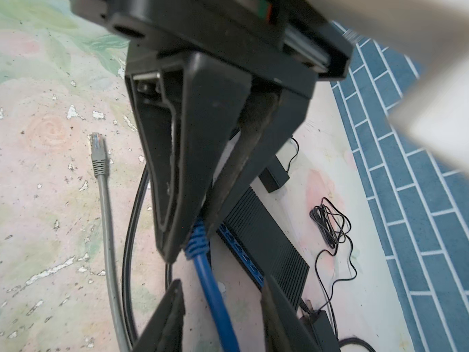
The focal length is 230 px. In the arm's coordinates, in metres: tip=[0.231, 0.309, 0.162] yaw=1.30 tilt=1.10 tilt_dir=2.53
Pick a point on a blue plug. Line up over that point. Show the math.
Blue plug: pixel (198, 238)
Where the gripper would land: (122, 296)
Gap right in the picture ≈ -0.012 m, after correcting for the viewing angle (in raw pixels, the point is right of the landing spot)
Gap up in the picture ≈ 0.016 m
Picture right, in the arm's axes = (cos(yaw), sin(yaw)) = (cos(1.30), sin(1.30)) = (0.267, 0.964)
Picture up, in the arm's axes = (-sin(yaw), cos(yaw)) = (-0.964, 0.267)
Move = gap right * picture right + gap up * picture up = -0.012 * (0.267, 0.964) + 0.016 * (-0.964, 0.267) = (-0.019, -0.007) m
New position = tip + move = (0.231, 0.309) + (-0.019, -0.007) = (0.212, 0.302) m
Distance to move = sqrt((-0.019)^2 + (-0.007)^2) = 0.02025 m
Lined up before moving (within 0.02 m)? 0.02025 >= 0.02, so no
